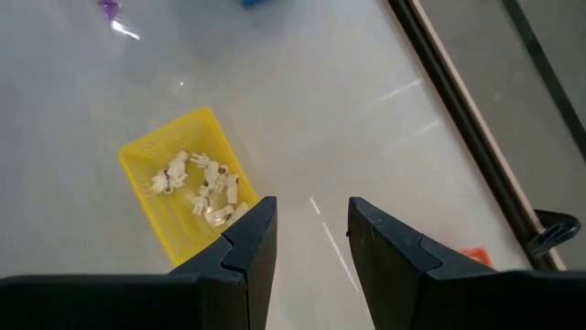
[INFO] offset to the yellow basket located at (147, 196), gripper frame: 171 millimeters left, 95 millimeters down, 203 millimeters forward
